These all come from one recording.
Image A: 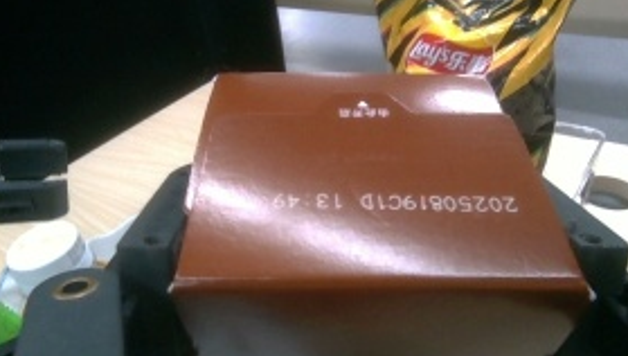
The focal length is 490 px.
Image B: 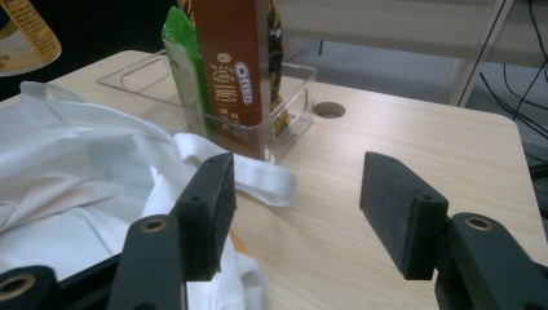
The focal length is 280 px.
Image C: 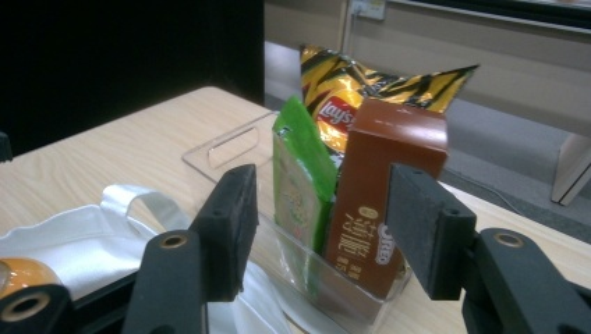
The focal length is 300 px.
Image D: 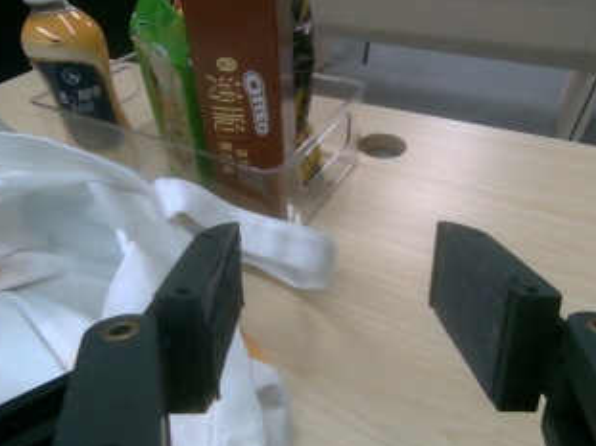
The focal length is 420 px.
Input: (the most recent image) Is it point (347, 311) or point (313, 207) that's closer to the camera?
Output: point (347, 311)
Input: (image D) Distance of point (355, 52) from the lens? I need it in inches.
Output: 89.3 inches
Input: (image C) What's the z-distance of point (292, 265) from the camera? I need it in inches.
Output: 10.9 inches
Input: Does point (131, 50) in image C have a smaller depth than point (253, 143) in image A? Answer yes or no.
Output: no
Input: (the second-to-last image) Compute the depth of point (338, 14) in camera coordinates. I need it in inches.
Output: 59.1 inches
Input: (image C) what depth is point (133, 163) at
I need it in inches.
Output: 17.4 inches
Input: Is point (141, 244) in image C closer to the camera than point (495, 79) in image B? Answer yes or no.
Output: yes
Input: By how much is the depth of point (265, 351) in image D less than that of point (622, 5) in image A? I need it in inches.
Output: 42.0 inches
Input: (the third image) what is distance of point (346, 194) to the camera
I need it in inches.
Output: 7.6 inches
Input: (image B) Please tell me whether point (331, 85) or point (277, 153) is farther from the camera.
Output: point (331, 85)
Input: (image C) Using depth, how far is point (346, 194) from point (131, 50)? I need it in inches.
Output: 51.4 inches
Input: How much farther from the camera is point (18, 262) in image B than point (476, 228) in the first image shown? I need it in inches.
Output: 7.3 inches
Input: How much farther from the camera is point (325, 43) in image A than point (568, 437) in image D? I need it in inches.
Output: 93.0 inches
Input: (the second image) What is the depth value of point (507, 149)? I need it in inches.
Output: 13.7 inches
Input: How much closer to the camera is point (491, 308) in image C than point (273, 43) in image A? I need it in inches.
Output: 57.1 inches
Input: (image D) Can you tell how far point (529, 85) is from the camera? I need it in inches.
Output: 75.8 inches
